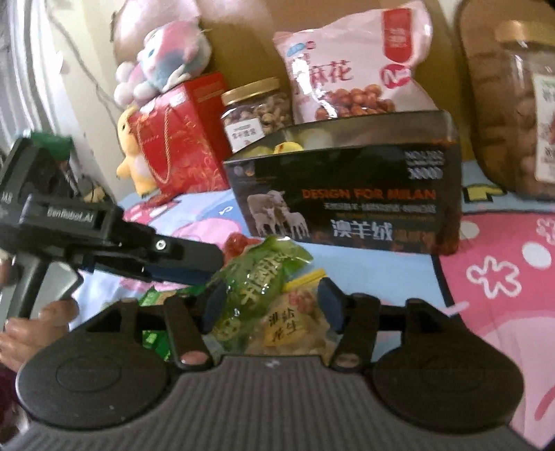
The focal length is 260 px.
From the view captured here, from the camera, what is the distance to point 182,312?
0.261 feet

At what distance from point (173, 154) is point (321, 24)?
0.342 m

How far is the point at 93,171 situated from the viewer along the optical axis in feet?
2.350

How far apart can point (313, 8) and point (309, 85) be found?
5.81 inches

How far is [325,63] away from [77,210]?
0.316 meters

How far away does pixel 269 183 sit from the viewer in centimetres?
21.6

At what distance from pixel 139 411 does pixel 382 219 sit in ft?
0.584

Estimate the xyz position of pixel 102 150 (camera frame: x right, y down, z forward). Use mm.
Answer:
(-548, -236, 684)

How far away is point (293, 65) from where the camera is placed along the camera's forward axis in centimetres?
31.9

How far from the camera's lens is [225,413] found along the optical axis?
0.039m

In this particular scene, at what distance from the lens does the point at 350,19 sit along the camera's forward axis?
0.880 feet

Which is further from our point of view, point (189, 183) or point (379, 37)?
point (189, 183)

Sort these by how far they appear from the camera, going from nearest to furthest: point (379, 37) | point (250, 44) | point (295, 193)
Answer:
1. point (295, 193)
2. point (379, 37)
3. point (250, 44)

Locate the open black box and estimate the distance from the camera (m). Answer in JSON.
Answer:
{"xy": [347, 205], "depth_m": 0.185}

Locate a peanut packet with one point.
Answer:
(281,326)

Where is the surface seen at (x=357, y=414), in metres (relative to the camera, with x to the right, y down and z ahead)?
(0.017, 0.037, 0.038)

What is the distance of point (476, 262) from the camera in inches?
5.46

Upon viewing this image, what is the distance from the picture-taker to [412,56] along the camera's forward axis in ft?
0.759

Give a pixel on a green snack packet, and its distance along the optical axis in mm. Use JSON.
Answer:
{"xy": [256, 277], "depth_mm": 148}

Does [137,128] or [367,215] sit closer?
[367,215]
